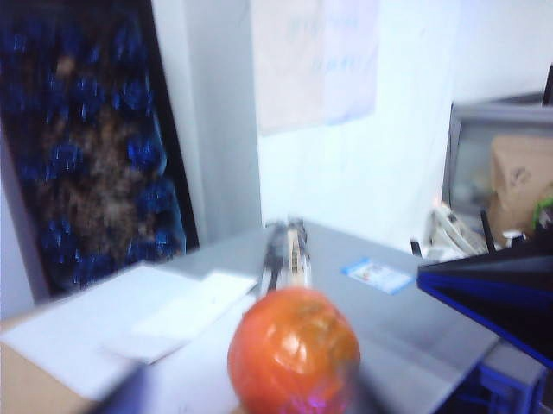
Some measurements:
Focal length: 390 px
Looking down the gripper's axis, the fingertips are behind the orange by 7.6 cm.
Compared with the jaws, the orange is off to the right.
